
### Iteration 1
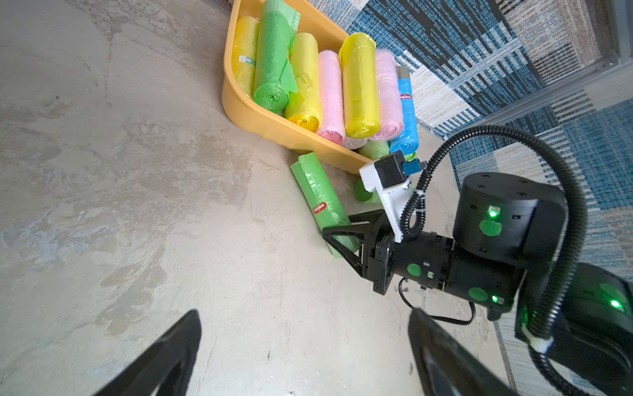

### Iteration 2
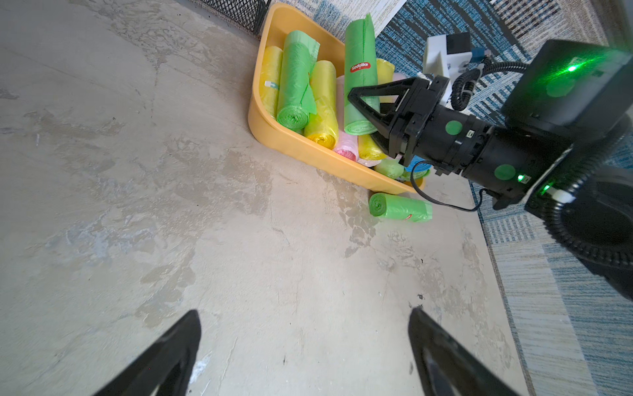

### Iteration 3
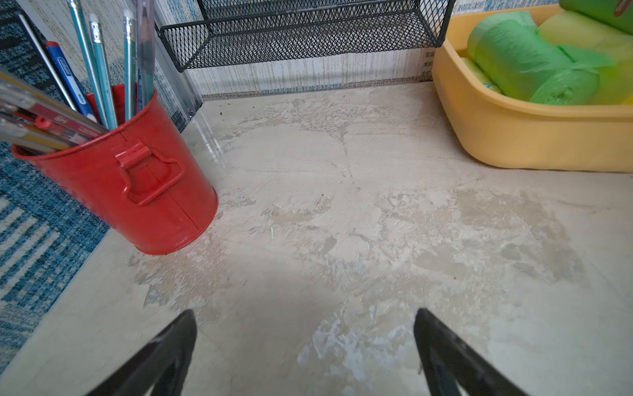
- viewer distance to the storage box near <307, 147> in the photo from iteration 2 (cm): 29.7
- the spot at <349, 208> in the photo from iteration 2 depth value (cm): 38.8
